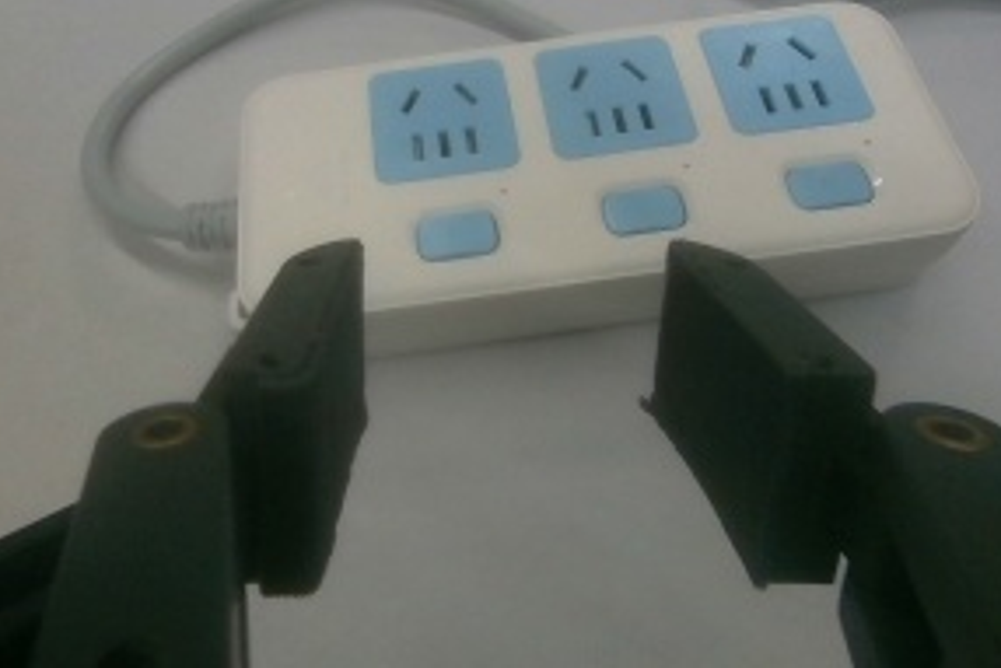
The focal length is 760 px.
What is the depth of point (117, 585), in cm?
5.3
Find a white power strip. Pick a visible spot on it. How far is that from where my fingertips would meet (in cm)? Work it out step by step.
Where the fingertips would meet: at (507, 292), depth ~ 11.2 cm
White power strip: at (516, 166), depth ~ 17.8 cm
Ahead = object depth - fingertip depth = 17.8 - 11.2 = 6.6 cm
Right of the fingertips ~ 0.7 cm
Down from the fingertips ~ -2.6 cm
Straight-line distance = sqrt(ahead**2 + right**2 + down**2) = sqrt(6.6**2 + 0.7**2 + (-2.6)**2) = 7.1 cm
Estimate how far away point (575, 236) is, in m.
0.169
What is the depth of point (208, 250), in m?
0.193
